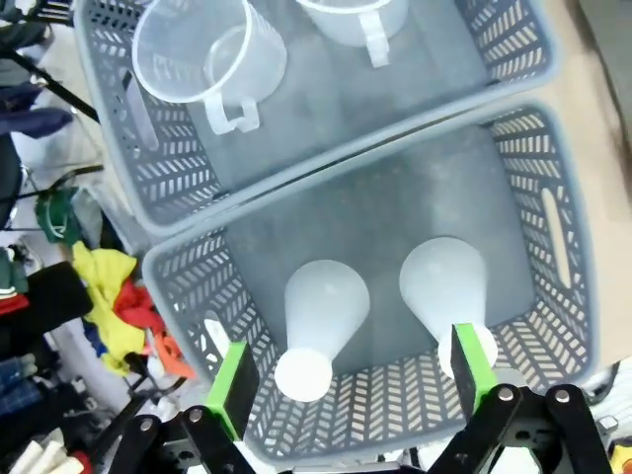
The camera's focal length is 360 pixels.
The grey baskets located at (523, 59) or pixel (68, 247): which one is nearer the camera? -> The grey baskets located at (523, 59)
